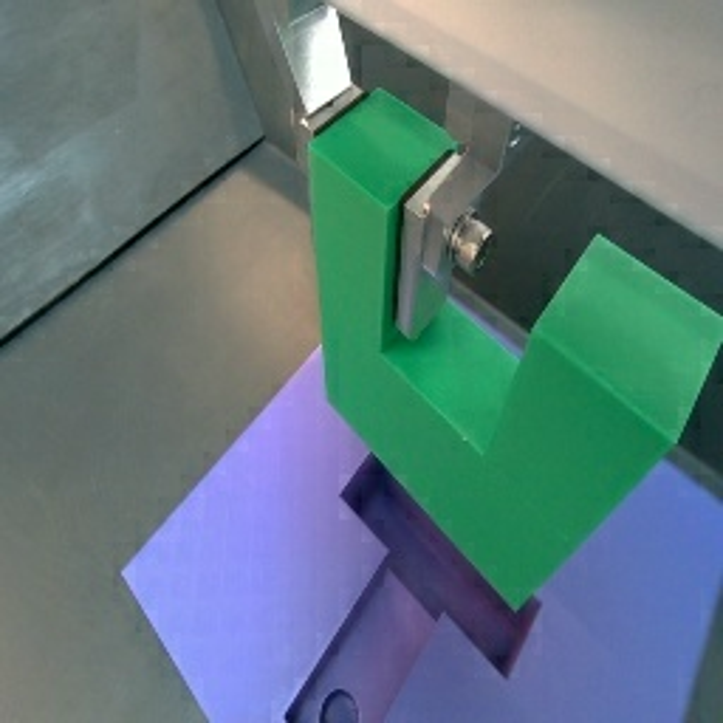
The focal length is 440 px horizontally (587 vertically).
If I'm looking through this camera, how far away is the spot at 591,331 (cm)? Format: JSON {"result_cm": 9.4}
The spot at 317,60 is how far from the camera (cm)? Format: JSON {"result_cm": 12.5}
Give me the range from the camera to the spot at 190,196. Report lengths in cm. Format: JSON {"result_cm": 44.8}
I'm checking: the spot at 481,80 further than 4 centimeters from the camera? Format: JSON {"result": true}
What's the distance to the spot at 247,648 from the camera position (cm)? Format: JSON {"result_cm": 20.7}
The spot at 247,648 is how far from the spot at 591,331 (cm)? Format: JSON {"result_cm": 18.6}
